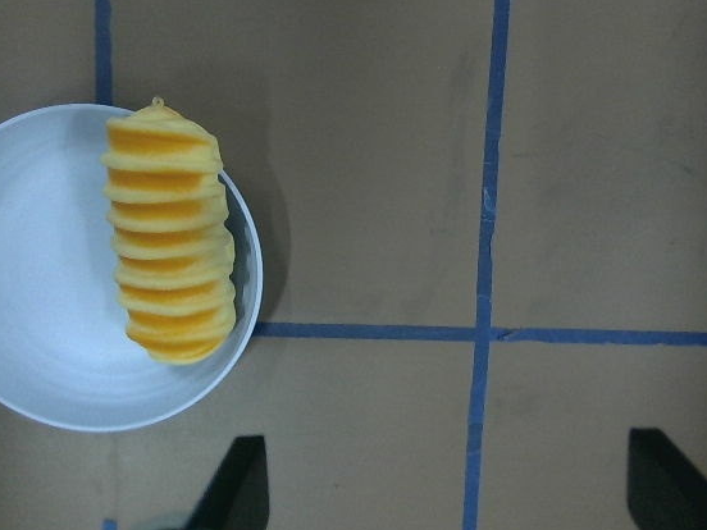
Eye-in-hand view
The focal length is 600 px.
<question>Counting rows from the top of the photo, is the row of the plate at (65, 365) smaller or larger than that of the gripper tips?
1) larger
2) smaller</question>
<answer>2</answer>
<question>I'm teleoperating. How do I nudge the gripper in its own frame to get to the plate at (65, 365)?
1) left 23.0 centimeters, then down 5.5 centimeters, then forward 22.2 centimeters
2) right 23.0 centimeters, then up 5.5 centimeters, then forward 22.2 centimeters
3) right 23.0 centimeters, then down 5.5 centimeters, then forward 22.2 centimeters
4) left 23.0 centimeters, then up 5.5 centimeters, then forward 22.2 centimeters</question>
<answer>1</answer>
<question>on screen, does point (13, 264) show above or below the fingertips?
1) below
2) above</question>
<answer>2</answer>
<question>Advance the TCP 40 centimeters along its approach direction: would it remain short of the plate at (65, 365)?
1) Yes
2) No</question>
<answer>2</answer>
